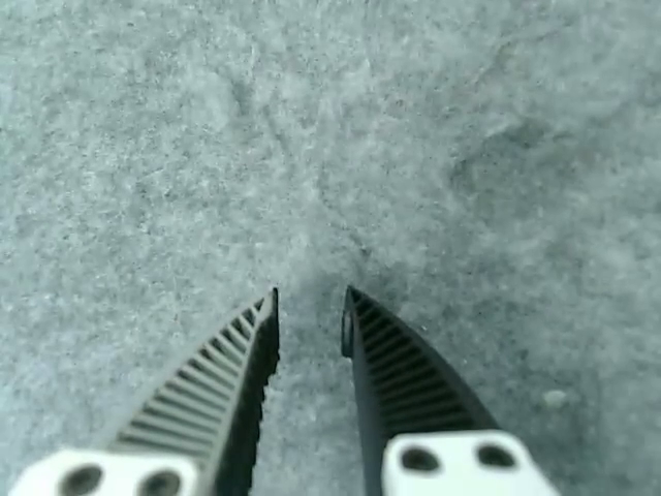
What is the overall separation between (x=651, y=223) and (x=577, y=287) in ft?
0.101

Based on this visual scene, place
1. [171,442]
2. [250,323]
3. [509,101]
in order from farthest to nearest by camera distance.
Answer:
[509,101] → [250,323] → [171,442]

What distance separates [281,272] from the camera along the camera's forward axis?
5.73 inches

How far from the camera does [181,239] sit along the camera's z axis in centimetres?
15.0

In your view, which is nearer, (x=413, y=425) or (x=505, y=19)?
(x=413, y=425)

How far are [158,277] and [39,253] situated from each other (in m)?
0.041

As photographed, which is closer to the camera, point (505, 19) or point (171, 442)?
point (171, 442)

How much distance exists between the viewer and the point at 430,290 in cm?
14.1

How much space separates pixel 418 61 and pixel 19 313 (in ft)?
0.507

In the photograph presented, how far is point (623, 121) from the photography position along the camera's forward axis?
0.149 meters

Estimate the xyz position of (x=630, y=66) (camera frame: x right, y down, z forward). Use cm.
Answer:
(9.8, -6.1, 15.3)

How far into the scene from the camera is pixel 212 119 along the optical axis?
0.519 feet

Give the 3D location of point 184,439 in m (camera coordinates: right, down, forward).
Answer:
(-0.025, 0.033, 0.082)

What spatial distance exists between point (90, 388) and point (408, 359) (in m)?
0.101

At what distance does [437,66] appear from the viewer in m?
0.157

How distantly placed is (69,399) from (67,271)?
1.58 inches

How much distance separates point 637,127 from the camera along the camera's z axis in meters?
0.148

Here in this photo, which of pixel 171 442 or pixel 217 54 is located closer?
pixel 171 442

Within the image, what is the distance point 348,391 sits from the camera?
5.37 inches

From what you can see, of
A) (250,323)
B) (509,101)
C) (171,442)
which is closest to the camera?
(171,442)

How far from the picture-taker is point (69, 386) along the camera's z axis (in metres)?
0.144

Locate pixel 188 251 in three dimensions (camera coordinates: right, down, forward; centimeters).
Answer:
(-4.5, 0.0, 14.9)

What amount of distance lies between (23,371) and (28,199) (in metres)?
0.056
